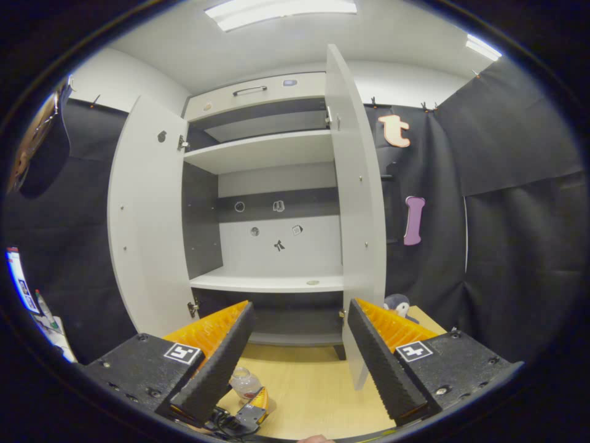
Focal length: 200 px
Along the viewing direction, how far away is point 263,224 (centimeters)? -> approximately 81.0 cm
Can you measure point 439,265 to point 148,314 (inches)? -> approximately 51.9 in
